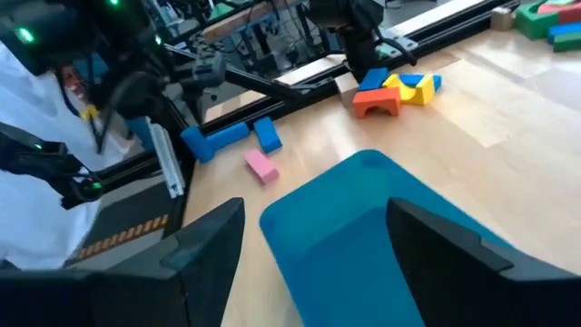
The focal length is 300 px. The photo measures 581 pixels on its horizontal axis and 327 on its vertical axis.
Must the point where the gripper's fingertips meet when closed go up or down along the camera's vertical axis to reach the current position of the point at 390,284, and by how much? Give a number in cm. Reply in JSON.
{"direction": "down", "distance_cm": 8.0}

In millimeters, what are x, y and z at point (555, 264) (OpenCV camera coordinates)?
(187, 72, 205)

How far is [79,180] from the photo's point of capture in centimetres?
56.6

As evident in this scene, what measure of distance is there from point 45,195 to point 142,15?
2501 mm

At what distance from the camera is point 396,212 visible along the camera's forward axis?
0.322ft

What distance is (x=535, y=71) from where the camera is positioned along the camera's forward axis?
14.27 inches

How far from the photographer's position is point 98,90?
1.066ft

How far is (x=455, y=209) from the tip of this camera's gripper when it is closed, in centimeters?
12.8

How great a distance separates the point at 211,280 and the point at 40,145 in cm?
62.5

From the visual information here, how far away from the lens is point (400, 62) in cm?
49.3

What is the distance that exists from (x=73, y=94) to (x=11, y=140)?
0.862 ft

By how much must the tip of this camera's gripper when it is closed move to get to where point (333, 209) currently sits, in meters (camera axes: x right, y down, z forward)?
(0.031, 0.027, 0.176)

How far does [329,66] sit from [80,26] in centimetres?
43.7

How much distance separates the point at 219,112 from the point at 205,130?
0.094 metres

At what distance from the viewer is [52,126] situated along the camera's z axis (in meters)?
2.301

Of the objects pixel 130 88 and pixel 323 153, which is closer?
pixel 130 88

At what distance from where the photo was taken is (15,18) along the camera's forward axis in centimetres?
25.7

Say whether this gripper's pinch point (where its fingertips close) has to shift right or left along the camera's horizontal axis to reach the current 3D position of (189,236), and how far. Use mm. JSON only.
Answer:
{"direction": "left", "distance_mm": 36}

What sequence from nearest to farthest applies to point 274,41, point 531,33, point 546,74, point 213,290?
point 213,290 → point 546,74 → point 531,33 → point 274,41

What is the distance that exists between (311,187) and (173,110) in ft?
1.088

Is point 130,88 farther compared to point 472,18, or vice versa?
point 472,18

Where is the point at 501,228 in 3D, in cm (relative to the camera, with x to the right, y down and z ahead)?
(17.2, 5.4, 23.7)

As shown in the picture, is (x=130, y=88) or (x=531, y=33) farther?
(x=531, y=33)

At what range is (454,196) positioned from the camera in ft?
0.901

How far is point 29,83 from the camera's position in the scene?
89.34 inches

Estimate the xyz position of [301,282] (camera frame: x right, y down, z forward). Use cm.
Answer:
(1.0, 10.8, 26.5)

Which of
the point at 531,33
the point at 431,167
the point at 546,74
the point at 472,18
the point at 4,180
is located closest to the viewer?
the point at 431,167
